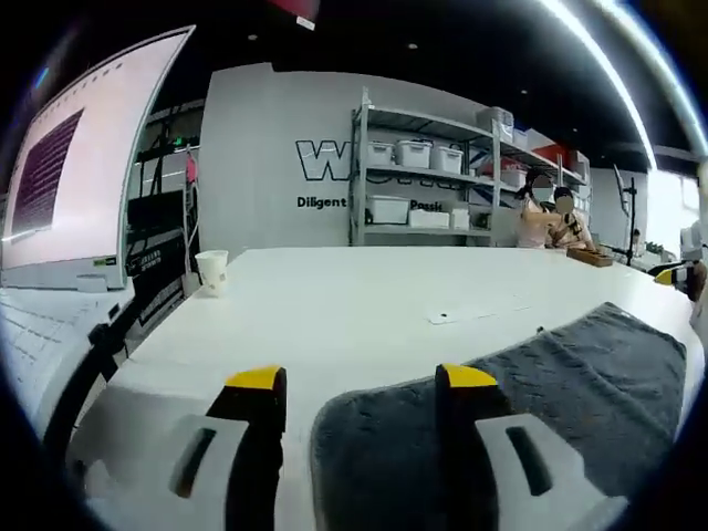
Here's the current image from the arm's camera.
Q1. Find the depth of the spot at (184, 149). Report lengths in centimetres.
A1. Roughly 227.8 cm.

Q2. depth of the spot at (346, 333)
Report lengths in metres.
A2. The spot at (346, 333) sits about 0.316 m away.

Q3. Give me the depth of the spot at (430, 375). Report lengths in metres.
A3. The spot at (430, 375) sits about 0.229 m away.

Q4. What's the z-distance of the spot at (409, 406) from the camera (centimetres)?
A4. 18.0 cm from the camera.

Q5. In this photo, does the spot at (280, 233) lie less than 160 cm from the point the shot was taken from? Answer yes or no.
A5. no

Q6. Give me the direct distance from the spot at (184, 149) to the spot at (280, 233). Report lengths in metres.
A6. It comes to 2.028 m.

